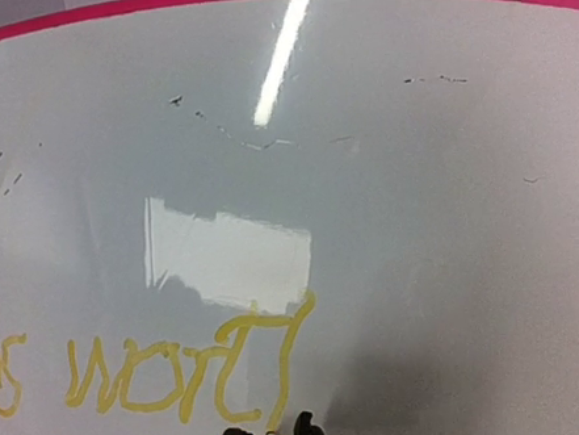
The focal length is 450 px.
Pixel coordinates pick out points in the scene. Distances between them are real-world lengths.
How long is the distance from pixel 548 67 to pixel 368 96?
2.45 inches

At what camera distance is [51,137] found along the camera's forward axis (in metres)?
0.147

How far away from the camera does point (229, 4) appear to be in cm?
13.8

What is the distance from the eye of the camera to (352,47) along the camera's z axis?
13.4 centimetres

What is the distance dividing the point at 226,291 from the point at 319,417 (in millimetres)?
51

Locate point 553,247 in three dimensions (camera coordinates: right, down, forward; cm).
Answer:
(8.4, 0.9, 12.8)

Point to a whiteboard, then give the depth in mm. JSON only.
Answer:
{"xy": [450, 205], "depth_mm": 131}

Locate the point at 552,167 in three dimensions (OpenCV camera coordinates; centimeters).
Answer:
(8.4, -1.6, 12.7)

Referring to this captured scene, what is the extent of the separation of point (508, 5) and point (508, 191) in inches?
2.43

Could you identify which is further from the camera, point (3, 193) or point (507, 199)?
point (3, 193)

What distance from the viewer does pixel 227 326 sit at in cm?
13.9

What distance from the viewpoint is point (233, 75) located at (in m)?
0.139

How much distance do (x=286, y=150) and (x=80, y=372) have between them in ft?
0.352

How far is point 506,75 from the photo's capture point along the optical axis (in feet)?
0.422

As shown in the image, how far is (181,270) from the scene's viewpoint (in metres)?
0.141

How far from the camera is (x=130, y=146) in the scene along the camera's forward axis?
143 mm
